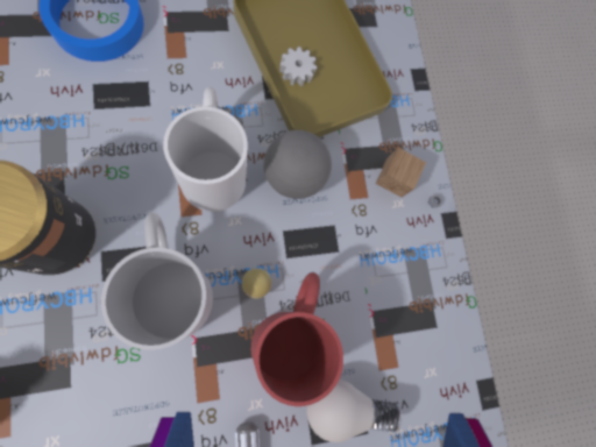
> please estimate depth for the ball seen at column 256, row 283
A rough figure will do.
Around 37 centimetres
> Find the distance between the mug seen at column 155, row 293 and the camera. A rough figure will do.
Around 38 centimetres
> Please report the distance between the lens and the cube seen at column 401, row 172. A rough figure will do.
Around 41 centimetres
